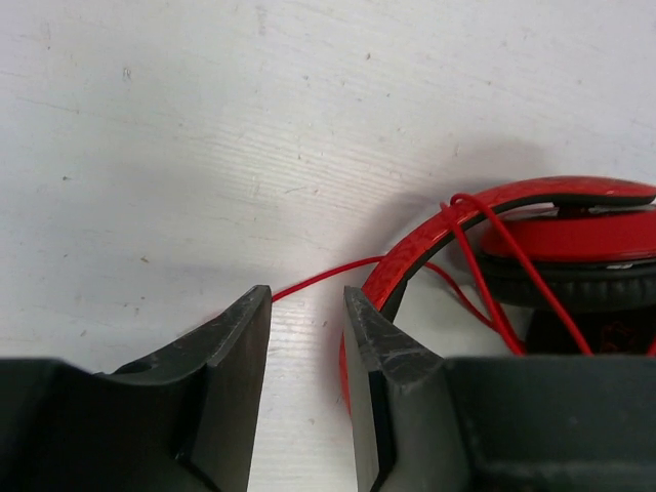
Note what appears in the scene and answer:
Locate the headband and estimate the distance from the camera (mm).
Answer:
(409,256), 180 mm

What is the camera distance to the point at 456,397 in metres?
0.035

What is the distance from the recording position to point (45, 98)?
0.166 m

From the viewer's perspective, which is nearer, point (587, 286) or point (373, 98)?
point (587, 286)

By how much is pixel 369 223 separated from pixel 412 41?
96 mm

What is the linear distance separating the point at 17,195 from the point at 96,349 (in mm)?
75

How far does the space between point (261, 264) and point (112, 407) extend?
155mm

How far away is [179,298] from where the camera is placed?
19.2cm

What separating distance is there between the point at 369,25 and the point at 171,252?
0.148 m

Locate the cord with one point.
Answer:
[318,277]

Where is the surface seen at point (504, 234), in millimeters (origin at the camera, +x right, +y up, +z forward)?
(78, 7, 170)

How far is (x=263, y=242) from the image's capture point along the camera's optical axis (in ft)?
0.655

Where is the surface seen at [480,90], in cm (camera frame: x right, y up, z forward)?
(8.8, 8.8, 22.0)

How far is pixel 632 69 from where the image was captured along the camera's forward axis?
246mm

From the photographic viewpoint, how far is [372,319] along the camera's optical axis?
0.106m

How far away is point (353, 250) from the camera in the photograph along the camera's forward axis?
0.213 metres

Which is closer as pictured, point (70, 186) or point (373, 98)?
point (70, 186)

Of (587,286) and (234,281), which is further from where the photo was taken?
(234,281)

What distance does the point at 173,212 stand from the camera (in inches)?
7.34
